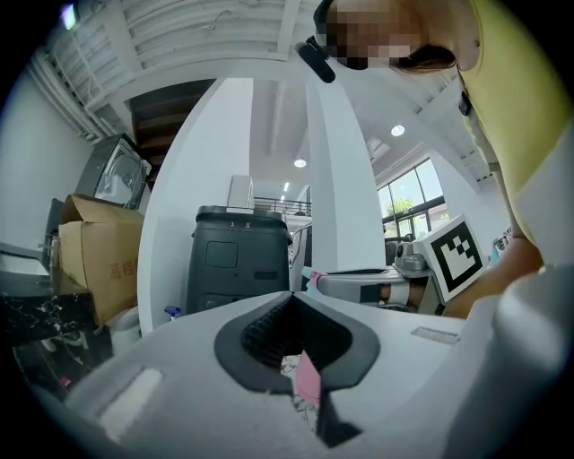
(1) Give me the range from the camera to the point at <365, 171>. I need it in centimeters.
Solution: Approximately 49.3 centimeters
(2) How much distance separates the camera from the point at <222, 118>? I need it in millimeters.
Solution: Approximately 1035 millimeters
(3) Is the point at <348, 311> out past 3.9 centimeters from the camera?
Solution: Yes
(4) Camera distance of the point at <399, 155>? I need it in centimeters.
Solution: Approximately 431.9 centimeters
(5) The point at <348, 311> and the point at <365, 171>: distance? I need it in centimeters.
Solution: Approximately 57.9 centimeters
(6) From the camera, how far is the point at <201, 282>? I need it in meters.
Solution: Approximately 0.569 meters
